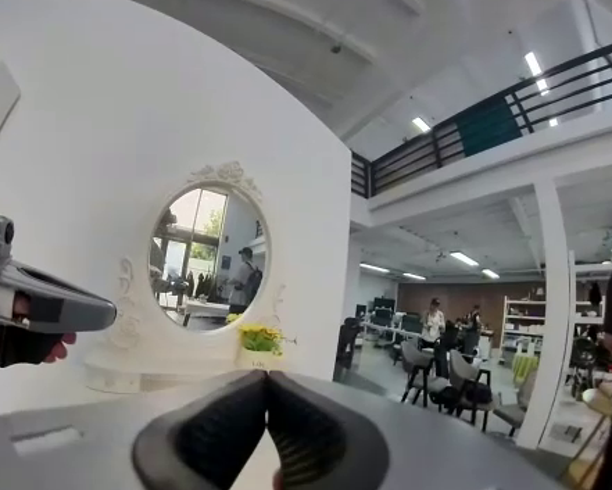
Depth to the spot at pixel column 243, row 306, please. (in cm)

77.9 cm

Next: the spot at pixel column 118, row 347 or the spot at pixel column 269, row 319, which is closer to the camera?

the spot at pixel column 118, row 347

What's the front-to-back distance from the spot at pixel column 174, row 396 to the spot at pixel column 369, row 164, relative to the camera in cm?

369.4 cm

What is the distance between the spot at pixel column 269, row 319 and the spot at pixel column 428, row 176, measured point to point in cm?

280.8 cm

Compare the depth of the spot at pixel column 428, row 176 and the spot at pixel column 389, row 183. Which is farther?

the spot at pixel column 389, row 183

How far is the spot at pixel column 174, row 396 away from the spot at pixel column 118, row 347 in cm?

73.2 cm

